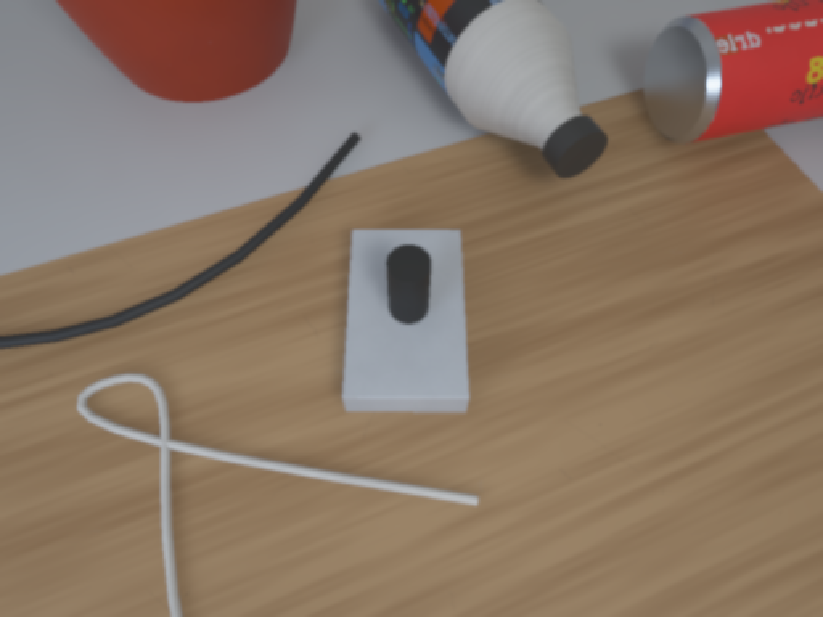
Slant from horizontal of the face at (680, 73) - 90°
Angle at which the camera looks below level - 61°
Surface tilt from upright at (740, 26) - 87°
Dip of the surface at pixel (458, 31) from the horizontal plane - 50°
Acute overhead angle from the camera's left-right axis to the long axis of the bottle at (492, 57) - 64°
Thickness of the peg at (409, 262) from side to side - 19 millimeters
